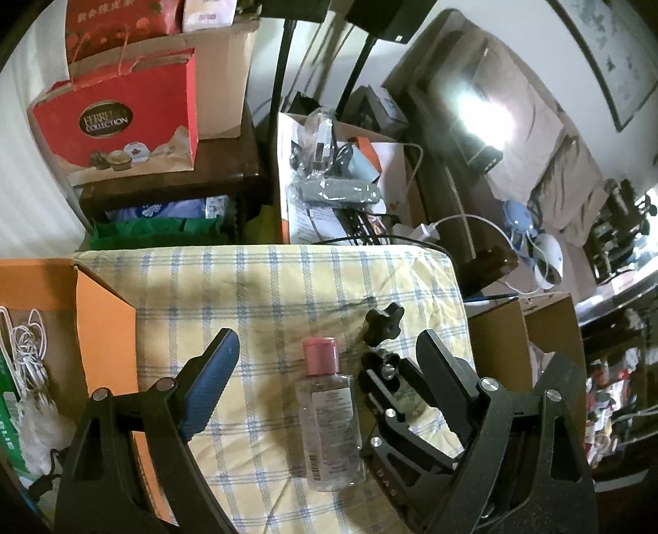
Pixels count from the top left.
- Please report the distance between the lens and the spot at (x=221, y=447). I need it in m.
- 0.145 metres
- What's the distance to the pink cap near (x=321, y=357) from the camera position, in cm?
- 17.6 centimetres
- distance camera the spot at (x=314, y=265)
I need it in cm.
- 23.3 centimetres
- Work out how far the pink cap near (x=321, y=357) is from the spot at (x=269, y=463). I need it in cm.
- 10.1 centimetres
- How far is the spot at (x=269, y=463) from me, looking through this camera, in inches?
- 5.9 inches
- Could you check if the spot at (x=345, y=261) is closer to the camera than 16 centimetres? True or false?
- False
